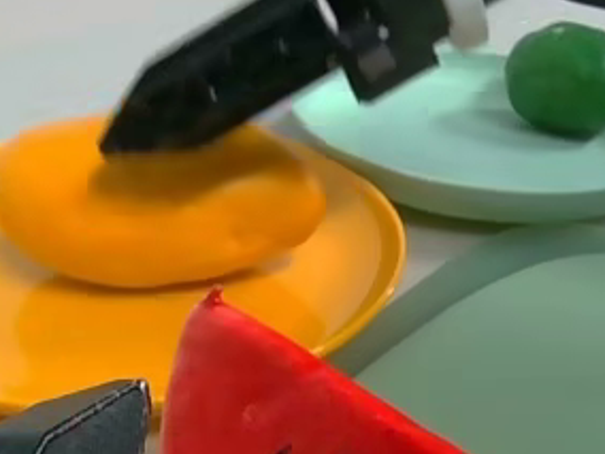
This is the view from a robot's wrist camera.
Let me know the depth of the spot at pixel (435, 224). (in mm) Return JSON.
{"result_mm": 356}
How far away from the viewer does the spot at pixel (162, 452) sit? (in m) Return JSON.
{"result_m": 0.170}
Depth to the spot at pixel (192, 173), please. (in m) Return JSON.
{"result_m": 0.295}
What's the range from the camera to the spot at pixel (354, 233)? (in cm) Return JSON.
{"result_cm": 32.7}
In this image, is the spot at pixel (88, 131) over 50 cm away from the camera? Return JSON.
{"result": false}
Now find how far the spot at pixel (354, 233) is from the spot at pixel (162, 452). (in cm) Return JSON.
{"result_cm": 17.0}
